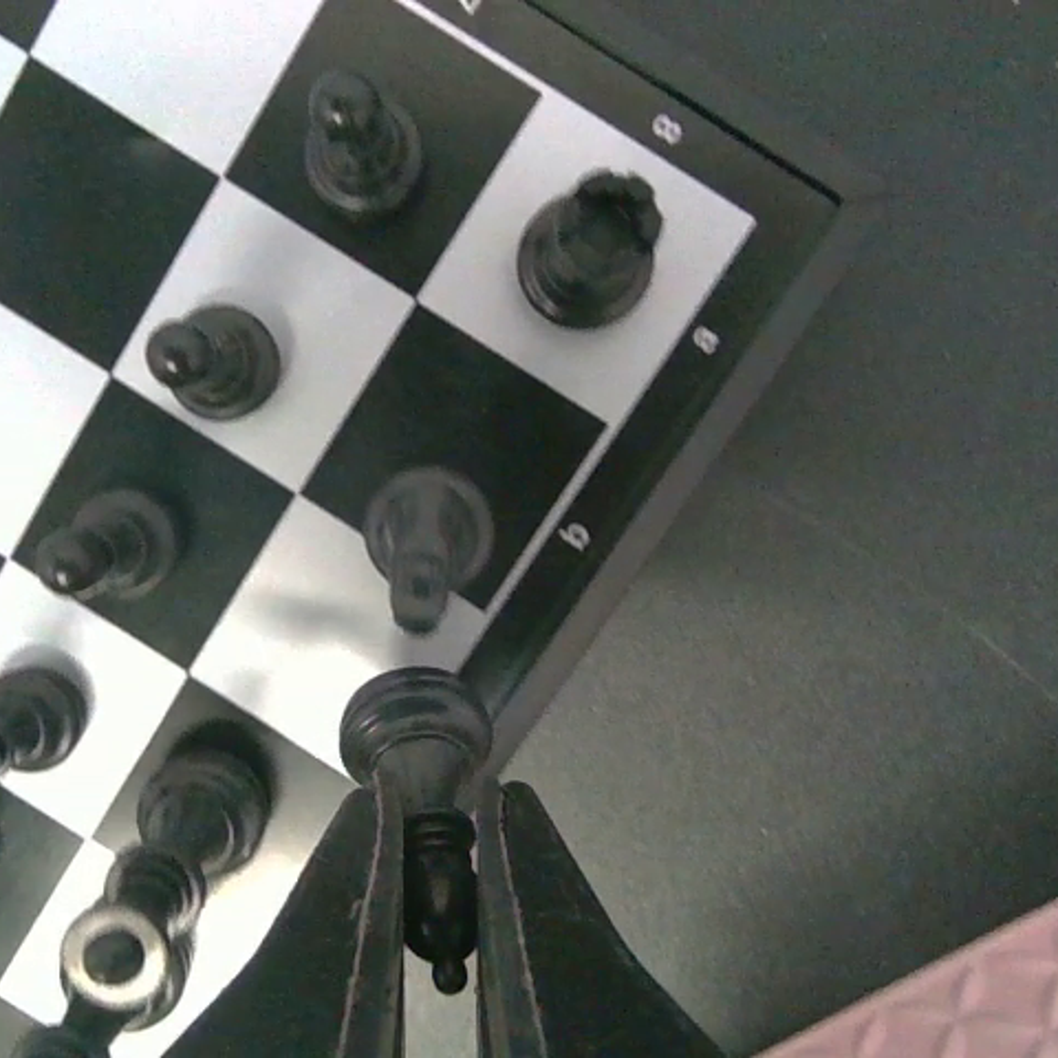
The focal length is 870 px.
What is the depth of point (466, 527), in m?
0.11
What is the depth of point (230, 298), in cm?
12.0
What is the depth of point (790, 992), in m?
0.14
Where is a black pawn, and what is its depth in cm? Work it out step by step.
Location: (364, 159)
Opposite edges: (307, 145), (422, 145)
Size in the image = 422 − 307 = 115 px
Actual size ≈ 1.5 cm
Depth = focal length × actual size ÷ size in the image = 870 × 1.5 ÷ 115 = 11.3 cm
